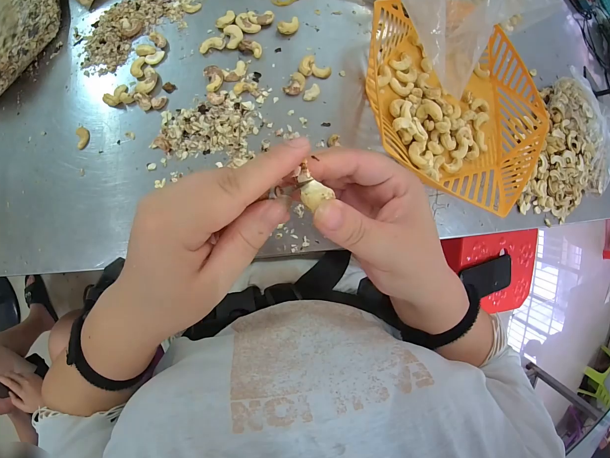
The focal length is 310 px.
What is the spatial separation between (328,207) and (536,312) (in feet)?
29.708

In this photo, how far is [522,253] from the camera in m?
0.630

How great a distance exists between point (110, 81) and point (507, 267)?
817mm

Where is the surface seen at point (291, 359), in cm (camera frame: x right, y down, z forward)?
(-0.7, 8.0, 17.7)

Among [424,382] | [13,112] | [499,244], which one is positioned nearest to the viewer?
[424,382]

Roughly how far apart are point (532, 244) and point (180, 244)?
2.730ft

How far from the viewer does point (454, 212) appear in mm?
332

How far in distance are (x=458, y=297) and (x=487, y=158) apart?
0.740ft

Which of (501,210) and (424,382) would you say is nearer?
(424,382)

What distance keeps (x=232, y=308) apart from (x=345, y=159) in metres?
0.177

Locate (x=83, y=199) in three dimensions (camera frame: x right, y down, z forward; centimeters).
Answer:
(-23.4, -3.5, 26.1)

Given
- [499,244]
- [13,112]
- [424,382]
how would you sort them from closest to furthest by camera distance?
1. [424,382]
2. [13,112]
3. [499,244]

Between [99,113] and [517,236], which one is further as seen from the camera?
[517,236]

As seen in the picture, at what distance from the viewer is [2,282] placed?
76.5 centimetres

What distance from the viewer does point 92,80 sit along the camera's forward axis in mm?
250

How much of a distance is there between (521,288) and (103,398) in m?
0.870

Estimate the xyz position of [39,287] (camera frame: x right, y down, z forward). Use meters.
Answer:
(-1.009, 0.218, 0.821)

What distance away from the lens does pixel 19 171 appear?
0.239m

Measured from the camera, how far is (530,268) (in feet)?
2.121

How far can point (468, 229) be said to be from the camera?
13.29 inches

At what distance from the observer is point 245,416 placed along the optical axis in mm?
130

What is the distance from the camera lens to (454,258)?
59.2 centimetres
